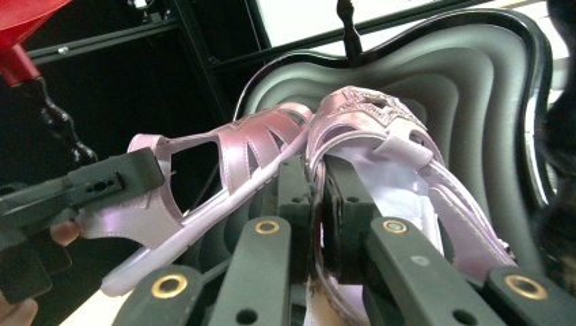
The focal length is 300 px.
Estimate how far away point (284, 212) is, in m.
0.078
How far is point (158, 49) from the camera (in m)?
1.205
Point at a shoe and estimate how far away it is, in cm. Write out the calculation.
Position in the image: (262, 139)
Endpoints: (152, 136), (221, 217)
Size in the image = sqrt((221 - 152)^2 + (217 - 136)^2) = 106 px
Actual size ≈ 6.6 cm
Depth = focal length * actual size / size in the image = 300 * 6.6 / 106 = 18.7 cm
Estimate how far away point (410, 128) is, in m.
0.121
